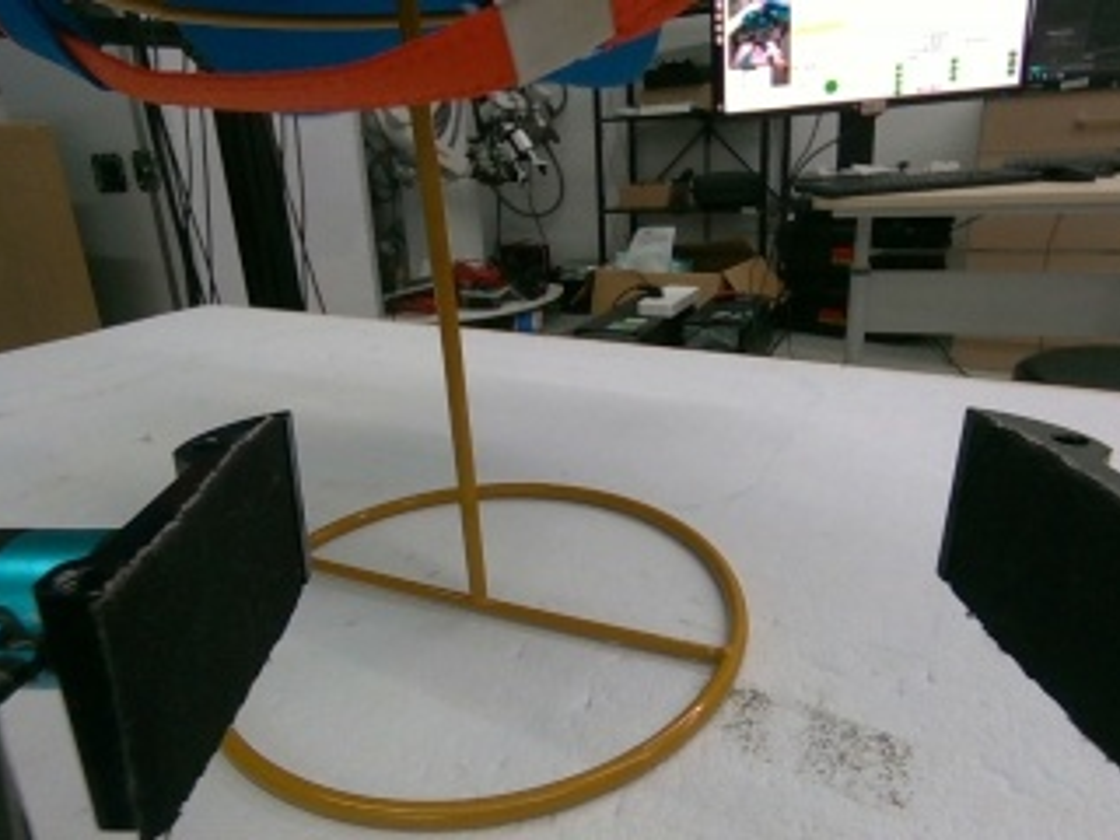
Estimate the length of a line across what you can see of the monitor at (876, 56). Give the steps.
True span ≈ 52.8 cm
Opposite edges: (722, 56), (1023, 56)
Apparent span = 1023 − 722 = 301 px
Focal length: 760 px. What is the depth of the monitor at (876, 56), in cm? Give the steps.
Depth = focal length × true span / apparent span = 760 × 52.8 / 301 = 133.3 cm
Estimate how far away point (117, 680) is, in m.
0.060
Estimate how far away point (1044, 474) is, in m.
0.082
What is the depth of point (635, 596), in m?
0.235
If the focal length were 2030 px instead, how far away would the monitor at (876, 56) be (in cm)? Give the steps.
Depth = focal length × true span / apparent span = 2030 × 52.8 / 301 = 356.1 cm
